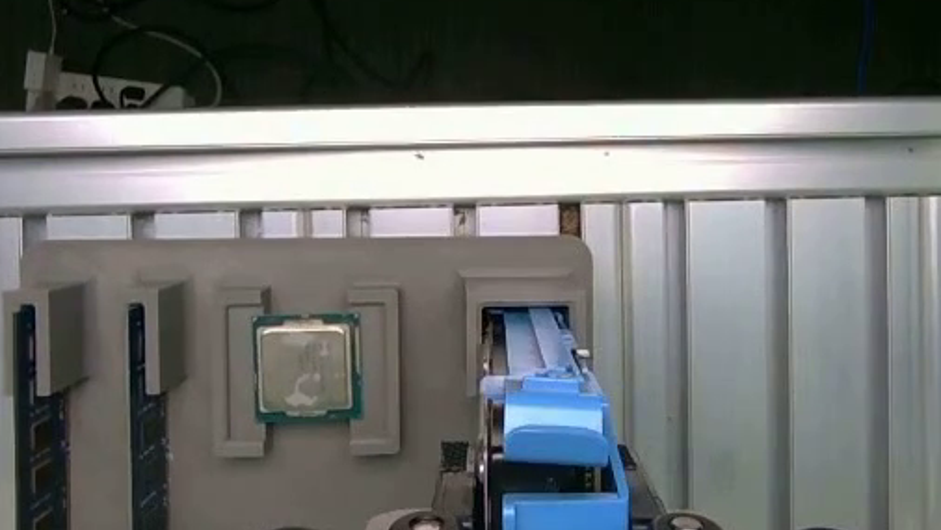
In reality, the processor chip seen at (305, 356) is 3.6cm wide.
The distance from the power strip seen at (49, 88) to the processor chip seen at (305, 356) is 103.5cm.
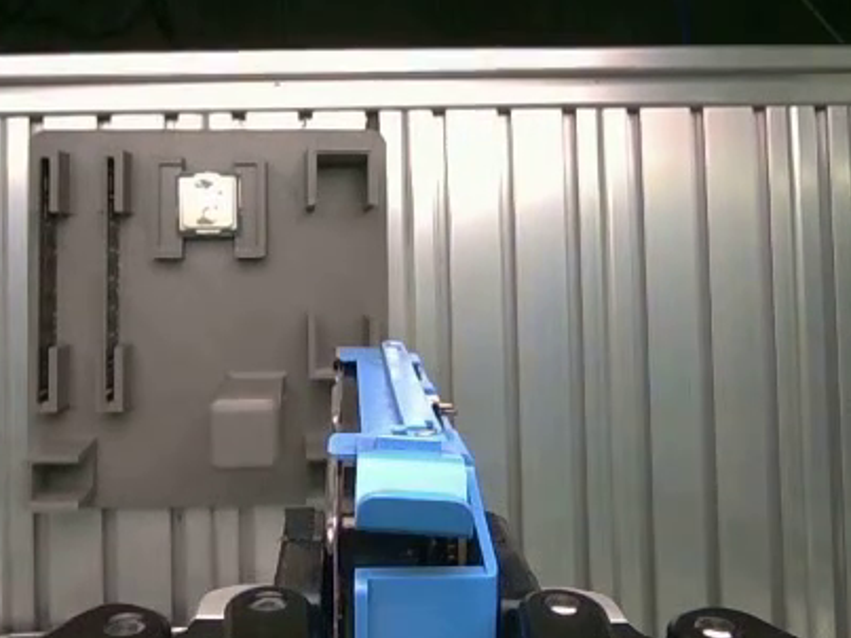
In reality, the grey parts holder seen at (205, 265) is 19.8cm wide.
